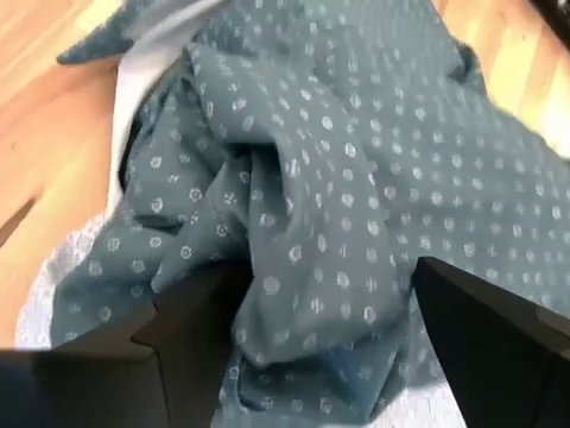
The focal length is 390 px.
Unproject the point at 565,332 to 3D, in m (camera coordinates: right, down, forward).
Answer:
(0.047, 0.020, 0.063)

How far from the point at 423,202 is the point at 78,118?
7.34 inches

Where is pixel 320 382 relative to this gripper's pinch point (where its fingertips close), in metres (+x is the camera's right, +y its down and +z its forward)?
(-0.002, 0.030, 0.002)

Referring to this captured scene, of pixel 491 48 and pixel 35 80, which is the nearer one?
pixel 35 80

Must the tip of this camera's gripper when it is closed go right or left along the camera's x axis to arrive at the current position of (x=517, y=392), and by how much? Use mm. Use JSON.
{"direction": "right", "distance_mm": 28}

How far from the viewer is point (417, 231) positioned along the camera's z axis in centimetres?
11.9

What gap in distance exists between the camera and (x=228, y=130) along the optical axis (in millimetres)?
101

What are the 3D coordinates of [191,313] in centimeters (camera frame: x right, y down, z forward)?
(-1.7, 1.8, 7.2)

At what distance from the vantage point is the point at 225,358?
0.091m

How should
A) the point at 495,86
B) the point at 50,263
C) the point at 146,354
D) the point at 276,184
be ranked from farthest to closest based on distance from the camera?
the point at 495,86
the point at 50,263
the point at 276,184
the point at 146,354

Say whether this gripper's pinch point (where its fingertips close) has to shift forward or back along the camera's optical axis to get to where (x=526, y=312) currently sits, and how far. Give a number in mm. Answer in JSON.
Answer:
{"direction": "back", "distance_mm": 39}

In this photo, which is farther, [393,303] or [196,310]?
[393,303]

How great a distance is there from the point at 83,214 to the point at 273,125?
152 mm

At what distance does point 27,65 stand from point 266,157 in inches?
6.97

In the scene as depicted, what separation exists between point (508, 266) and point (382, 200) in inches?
2.14

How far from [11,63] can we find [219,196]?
0.175m

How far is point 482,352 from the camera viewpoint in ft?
0.248

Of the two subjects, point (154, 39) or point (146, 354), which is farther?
point (154, 39)

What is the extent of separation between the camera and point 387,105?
129 millimetres

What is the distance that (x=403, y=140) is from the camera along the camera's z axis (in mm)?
125

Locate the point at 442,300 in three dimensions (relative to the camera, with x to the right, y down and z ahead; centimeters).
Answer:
(3.8, 2.1, 9.1)

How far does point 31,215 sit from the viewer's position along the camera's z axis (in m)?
0.197

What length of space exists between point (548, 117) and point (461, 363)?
45.7 cm

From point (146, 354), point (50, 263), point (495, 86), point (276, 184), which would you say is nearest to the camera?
point (146, 354)

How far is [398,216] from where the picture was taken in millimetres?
118

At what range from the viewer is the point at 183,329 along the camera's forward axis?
0.067m

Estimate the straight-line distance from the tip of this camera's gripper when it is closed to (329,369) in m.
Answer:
0.026
